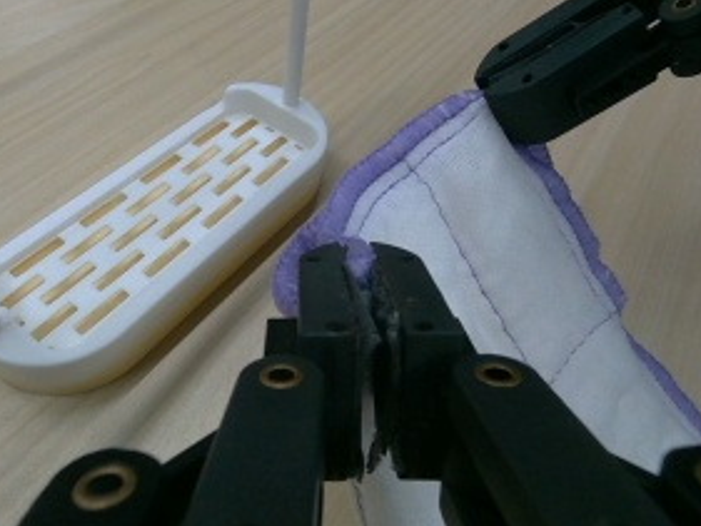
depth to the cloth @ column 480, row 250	14.2 centimeters
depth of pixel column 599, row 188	28.9 centimeters
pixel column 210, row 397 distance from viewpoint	18.9 centimeters
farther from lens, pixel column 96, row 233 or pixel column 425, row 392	pixel column 96, row 233
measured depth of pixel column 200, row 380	19.1 centimeters
